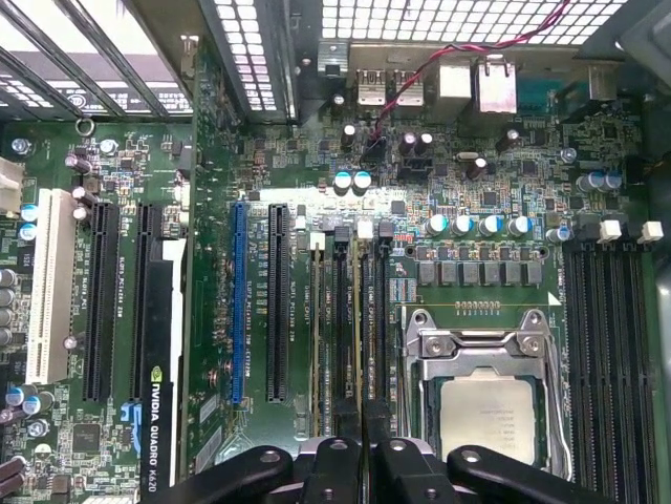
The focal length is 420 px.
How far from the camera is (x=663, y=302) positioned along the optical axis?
20.3 centimetres

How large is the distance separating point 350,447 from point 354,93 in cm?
15.5

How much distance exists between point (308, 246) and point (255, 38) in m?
0.093

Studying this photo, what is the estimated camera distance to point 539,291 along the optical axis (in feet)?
0.661

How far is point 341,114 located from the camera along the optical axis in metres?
0.206

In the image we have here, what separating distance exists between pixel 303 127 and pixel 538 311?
0.146 metres

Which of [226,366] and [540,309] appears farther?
[540,309]

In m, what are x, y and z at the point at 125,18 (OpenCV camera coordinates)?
(-0.067, -0.076, 0.130)

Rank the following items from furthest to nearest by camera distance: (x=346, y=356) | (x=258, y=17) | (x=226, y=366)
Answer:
(x=346, y=356) > (x=226, y=366) > (x=258, y=17)

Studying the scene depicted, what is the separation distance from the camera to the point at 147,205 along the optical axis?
19.1 cm

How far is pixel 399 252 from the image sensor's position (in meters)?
0.201

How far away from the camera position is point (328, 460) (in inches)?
4.25

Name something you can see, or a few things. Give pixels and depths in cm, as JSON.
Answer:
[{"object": "memory sockets", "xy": [338, 324], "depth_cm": 19.4}, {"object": "processor socket", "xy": [485, 404], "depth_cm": 18.8}, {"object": "white end clips", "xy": [366, 229], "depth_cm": 18.4}]

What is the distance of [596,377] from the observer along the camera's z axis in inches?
7.74

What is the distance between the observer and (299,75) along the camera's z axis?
0.190 meters

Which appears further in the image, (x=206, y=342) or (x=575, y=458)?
(x=575, y=458)

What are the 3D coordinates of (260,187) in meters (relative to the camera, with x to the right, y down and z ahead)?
(-0.036, -0.034, 0.203)

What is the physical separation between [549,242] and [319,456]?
0.515 feet
